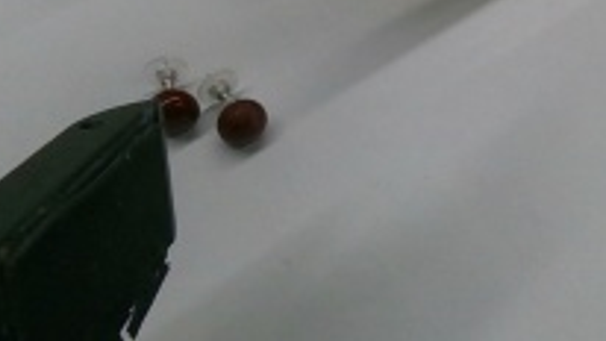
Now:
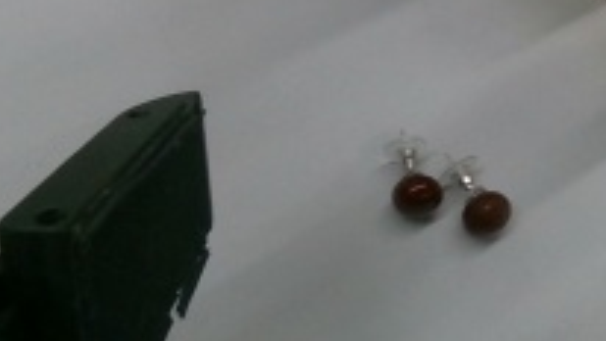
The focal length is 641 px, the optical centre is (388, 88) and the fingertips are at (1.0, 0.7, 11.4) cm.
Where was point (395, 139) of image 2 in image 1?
[157, 62]
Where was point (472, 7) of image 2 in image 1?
out of view
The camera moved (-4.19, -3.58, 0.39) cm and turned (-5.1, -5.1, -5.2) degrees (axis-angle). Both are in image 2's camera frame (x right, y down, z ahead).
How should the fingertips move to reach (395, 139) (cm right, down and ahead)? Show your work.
Same point in image 1: (157, 62)
Lens distortion: small
Without the rotation = (157, 62) rotated by (5.1, 5.1, 5.2) degrees = (224, -12)
Parallax in x = 224 − 395 = -171 px
Pixels from centre = 224 − 388 = -164 px
Depth = (focal length × move right − pixels from centre × move ahead) ÷ parallax = (641 × (-4.19) − (-164) × 0.39) ÷ (-171) = (-2685.79 − (-63.96)) ÷ (-171) = -2621.83 ÷ (-171) = 15.3 cm
Right of the camera = (x − centre x) × depth ÷ focal length = (395 − 388) × 15.3 ÷ 641 = 0.2 cm
Down from the camera = (y − centre y) × depth ÷ focal length = (139 − 88) × 15.3 ÷ 641 = 1.2 cm
From the fingertips = (right, down, depth) − fingertips = (0.2, 1.2, 15.3) − (1.0, 0.7, 11.4) = (-0.8, 0.5, 3.9) cm
Is that point where the fingertips would close? no
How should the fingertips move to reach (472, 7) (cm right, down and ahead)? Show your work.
Same point in image 1: out of view, so can't triangulate
Depth ≈ 17.8 cm
Right of the camera = (x − centre x) × depth ÷ focal length = (472 − 388) × 17.8 ÷ 641 = 2.3 cm
Down from the camera = (y − centre y) × depth ÷ focal length = (7 − 88) × 17.8 ÷ 641 = -2.2 cm
From the fingertips = (right, down, depth) − fingertips = (2.3, -2.2, 17.8) − (1.0, 0.7, 11.4) = (1.3, -2.9, 6.4) cm
Is that point where the fingertips would close? no
